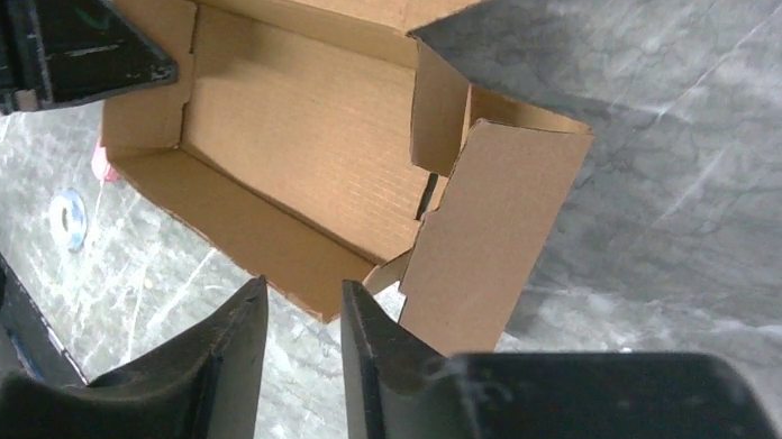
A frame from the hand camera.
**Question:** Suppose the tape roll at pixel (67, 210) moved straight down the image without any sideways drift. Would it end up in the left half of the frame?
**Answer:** yes

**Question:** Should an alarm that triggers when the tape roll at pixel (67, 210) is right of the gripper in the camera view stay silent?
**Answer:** yes

